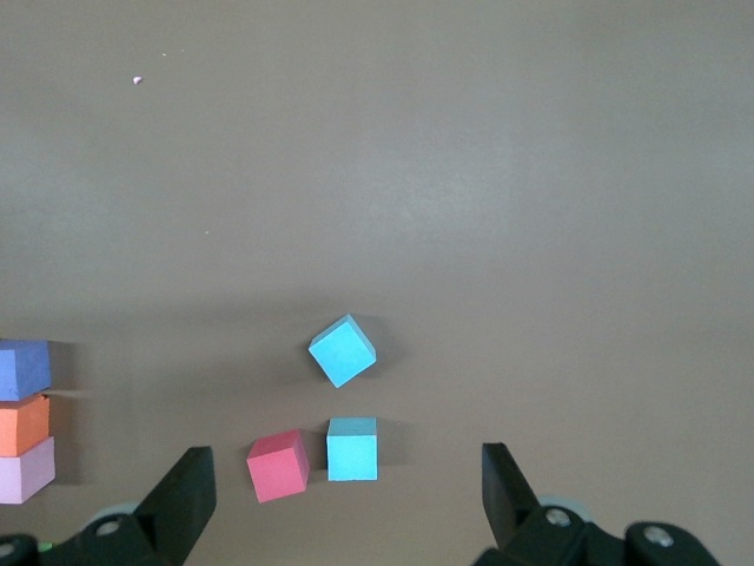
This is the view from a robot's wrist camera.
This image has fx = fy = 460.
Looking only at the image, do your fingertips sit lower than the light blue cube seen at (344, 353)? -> Yes.
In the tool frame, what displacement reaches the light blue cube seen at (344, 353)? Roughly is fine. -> The fingertips will meet the light blue cube seen at (344, 353) after a gripper-frame move of 3 cm to the left, 7 cm down and 38 cm forward.
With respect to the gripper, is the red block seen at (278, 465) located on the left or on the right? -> The side of the gripper that the red block seen at (278, 465) is on is the left.
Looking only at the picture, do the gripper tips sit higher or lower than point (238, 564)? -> The gripper tips are higher in the picture.
